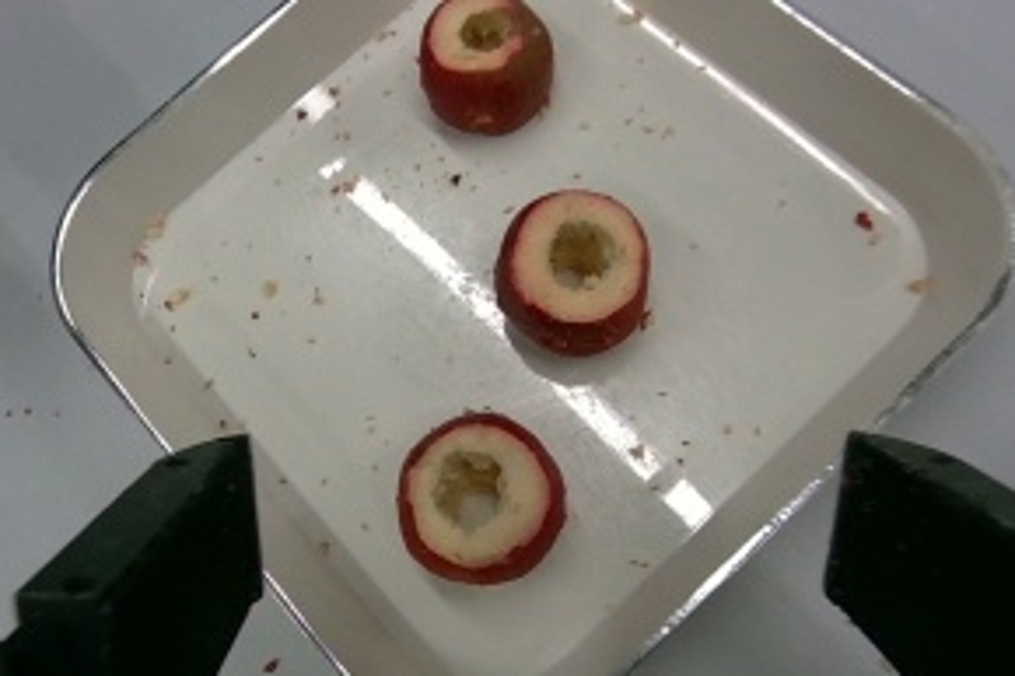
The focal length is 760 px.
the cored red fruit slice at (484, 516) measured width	29 mm.
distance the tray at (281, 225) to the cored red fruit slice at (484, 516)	84 mm.
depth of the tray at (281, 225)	174 mm.
